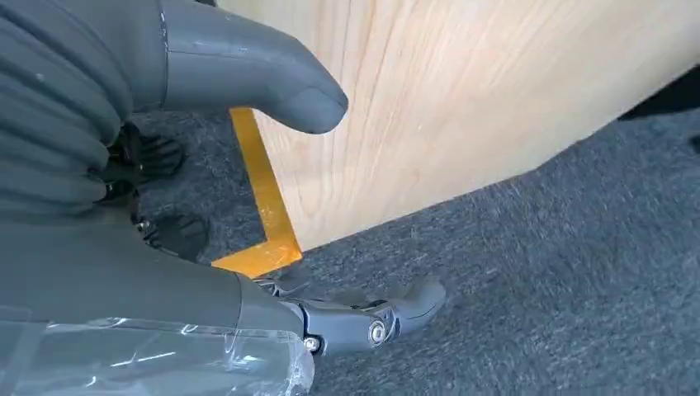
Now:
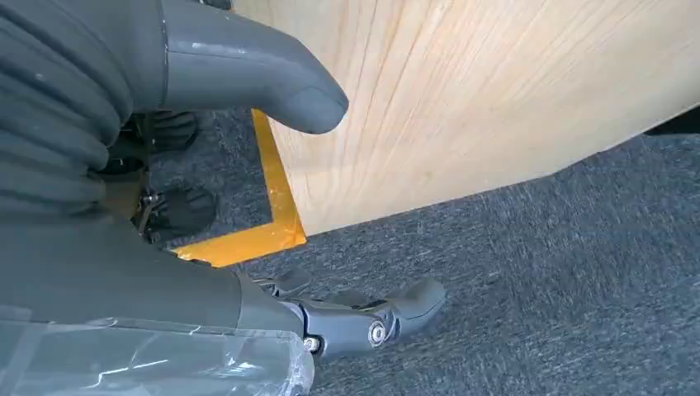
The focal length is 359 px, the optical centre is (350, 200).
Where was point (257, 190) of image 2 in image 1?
[249, 210]
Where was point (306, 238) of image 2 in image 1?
[302, 253]
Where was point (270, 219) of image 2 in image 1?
[264, 239]
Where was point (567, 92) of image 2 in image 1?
[540, 79]
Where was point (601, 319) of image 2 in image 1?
[601, 306]
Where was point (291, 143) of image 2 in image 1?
[281, 151]
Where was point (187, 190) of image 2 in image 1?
[178, 217]
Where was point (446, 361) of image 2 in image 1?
[454, 364]
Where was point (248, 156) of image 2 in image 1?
[237, 178]
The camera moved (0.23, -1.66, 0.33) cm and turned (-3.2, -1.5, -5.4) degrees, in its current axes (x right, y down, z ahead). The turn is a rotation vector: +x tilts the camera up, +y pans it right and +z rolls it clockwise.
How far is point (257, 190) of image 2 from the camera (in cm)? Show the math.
In image 1: (249, 210)
Lens distortion: small
With the camera's turn undone = (249, 210) rotated by (3.2, 1.5, 5.4) degrees = (259, 181)
Disparity in y = 181 - 190 = -9 px, too small to triangulate
Estimated depth ≈ 71.9 cm
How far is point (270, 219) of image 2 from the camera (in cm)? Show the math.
In image 1: (264, 239)
Lens distortion: small
With the camera's turn undone = (264, 239) rotated by (3.2, 1.5, 5.4) degrees = (272, 211)
Disparity in y = 211 - 219 = -8 px, too small to triangulate
Estimated depth ≈ 70.7 cm
